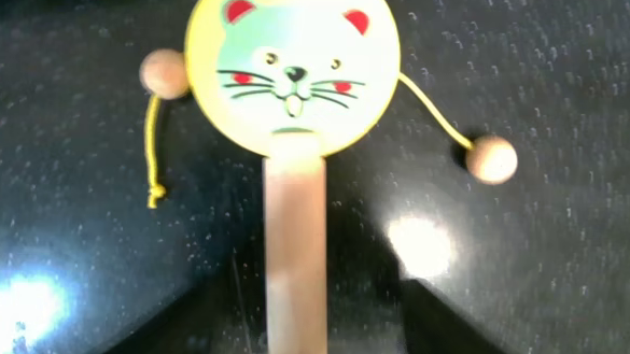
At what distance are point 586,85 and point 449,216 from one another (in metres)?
0.06

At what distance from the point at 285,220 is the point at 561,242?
8.6 cm

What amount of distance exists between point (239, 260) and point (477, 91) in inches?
3.23

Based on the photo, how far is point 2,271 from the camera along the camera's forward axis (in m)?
0.09

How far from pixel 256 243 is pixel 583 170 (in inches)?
3.88

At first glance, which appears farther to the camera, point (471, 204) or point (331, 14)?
point (471, 204)

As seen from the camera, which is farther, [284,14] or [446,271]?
[446,271]

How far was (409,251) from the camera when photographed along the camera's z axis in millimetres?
101

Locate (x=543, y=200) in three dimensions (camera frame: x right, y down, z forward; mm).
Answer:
(68, 7, 105)

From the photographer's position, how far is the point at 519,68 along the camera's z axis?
10.0 centimetres

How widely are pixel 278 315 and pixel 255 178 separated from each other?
0.120ft

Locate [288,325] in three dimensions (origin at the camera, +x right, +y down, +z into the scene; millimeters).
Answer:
(-6, 35, 83)

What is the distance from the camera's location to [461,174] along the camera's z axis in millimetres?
101

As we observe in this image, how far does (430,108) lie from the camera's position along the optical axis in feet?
0.32

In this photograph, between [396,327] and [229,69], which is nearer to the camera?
[229,69]

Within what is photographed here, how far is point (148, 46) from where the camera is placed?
90 millimetres

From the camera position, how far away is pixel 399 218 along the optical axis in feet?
0.33

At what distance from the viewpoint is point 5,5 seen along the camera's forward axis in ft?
0.28

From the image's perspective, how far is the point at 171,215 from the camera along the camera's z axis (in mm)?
97

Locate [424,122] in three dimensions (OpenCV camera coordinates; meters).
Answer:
(0.031, -0.015, 0.099)

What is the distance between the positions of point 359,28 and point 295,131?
0.092 feet
